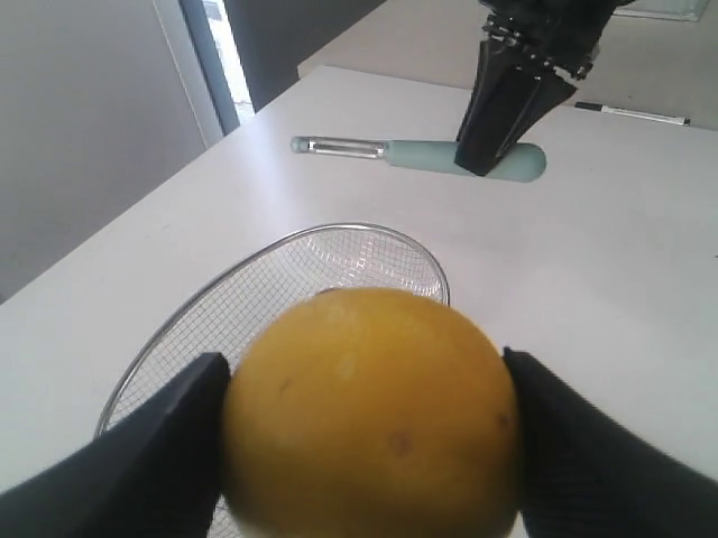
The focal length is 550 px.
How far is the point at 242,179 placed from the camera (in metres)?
0.754

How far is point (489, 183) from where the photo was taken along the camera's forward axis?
65.2 cm

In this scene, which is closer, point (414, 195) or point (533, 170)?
point (533, 170)

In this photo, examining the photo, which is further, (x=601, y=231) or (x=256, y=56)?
(x=256, y=56)

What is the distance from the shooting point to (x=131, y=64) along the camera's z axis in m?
1.052

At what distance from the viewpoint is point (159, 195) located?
2.483 ft

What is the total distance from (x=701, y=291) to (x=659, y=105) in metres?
0.340

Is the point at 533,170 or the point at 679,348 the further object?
the point at 679,348

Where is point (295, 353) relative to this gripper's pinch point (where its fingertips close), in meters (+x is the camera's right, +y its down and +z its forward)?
(-0.012, -0.013, -0.022)

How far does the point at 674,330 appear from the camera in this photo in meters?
0.459

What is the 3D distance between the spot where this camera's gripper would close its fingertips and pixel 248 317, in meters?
0.408

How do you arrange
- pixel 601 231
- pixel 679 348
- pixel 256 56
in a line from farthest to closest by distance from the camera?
pixel 256 56 > pixel 601 231 > pixel 679 348

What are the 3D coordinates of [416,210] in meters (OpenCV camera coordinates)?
(0.069, -0.039, 0.635)

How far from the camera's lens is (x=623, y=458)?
0.076 metres

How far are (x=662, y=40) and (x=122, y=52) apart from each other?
0.921 metres

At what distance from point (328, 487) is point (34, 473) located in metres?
0.470

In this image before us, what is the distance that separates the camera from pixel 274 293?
52.6 cm

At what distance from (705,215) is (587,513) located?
574 mm

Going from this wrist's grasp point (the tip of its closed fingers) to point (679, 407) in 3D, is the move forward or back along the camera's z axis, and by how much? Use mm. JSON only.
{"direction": "forward", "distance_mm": 288}

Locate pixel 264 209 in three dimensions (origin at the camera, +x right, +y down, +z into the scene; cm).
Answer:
(-11.6, -4.4, 68.9)

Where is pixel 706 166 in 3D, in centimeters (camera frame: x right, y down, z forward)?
(38.3, -8.5, 61.2)

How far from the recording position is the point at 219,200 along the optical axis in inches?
28.45

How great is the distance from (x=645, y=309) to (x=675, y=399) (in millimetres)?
89

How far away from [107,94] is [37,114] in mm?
133

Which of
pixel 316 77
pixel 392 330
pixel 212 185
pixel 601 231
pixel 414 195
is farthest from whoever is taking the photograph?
pixel 316 77

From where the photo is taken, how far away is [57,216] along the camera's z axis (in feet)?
3.294

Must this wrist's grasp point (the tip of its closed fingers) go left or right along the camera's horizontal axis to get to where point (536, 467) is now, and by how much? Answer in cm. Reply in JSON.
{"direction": "right", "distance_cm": 3.0}
